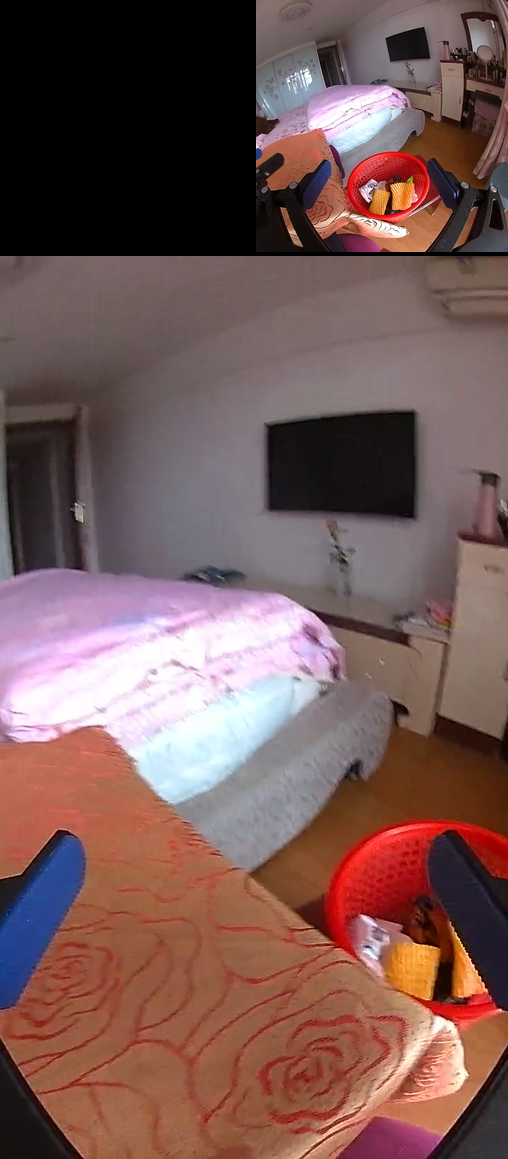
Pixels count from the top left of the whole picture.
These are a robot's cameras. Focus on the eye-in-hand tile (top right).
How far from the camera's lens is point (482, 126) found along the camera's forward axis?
100.2 cm

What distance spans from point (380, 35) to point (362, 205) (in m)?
2.747

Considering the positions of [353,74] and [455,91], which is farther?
[353,74]

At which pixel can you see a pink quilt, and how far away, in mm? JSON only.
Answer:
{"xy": [352, 105], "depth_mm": 863}

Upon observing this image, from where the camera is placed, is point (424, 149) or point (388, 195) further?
point (424, 149)

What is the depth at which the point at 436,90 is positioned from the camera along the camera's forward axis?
4.328 ft

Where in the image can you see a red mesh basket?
(378,167)

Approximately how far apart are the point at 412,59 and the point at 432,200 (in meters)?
1.979

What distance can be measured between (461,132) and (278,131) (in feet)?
7.019

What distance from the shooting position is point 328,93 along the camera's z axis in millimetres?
1458

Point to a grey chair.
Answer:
(506, 182)

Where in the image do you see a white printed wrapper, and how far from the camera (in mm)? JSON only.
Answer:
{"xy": [368, 188], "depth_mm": 307}

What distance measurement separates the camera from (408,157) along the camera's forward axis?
0.326 meters

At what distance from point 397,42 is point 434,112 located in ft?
4.675

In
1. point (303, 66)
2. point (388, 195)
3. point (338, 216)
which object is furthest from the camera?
point (303, 66)

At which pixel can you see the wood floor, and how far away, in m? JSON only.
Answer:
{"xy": [444, 143], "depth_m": 1.089}

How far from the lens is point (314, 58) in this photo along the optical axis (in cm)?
282.2

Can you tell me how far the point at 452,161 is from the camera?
870 mm

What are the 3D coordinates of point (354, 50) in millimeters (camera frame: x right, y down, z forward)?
(-813, -2283, 2997)

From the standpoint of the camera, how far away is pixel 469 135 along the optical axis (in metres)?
1.087

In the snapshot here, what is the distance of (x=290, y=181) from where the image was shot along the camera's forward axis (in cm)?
22.8

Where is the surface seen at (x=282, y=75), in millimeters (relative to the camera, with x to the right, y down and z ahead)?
(-2934, -1531, 2385)
